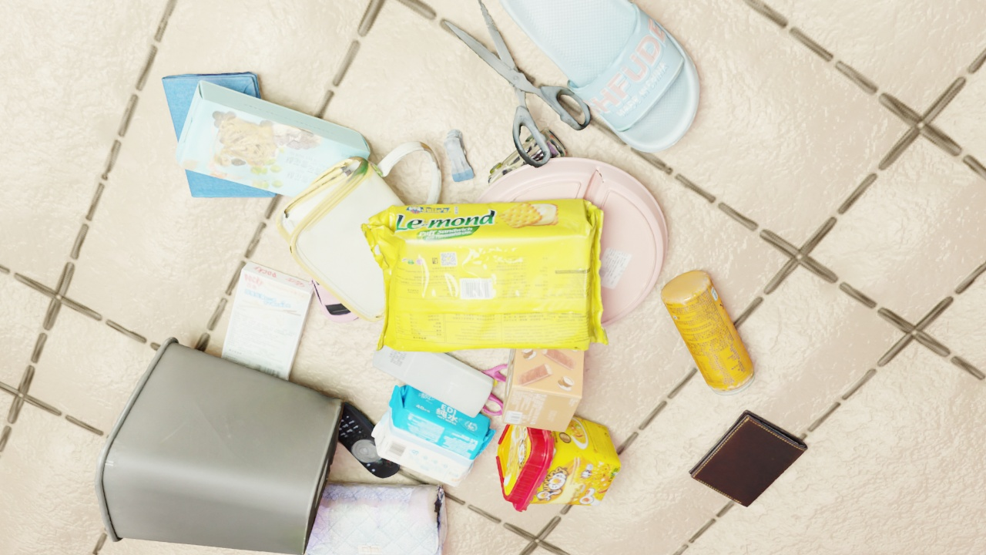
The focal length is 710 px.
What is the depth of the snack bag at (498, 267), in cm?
72.0
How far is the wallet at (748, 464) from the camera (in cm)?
91.3
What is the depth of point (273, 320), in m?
0.85
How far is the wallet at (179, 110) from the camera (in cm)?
75.2
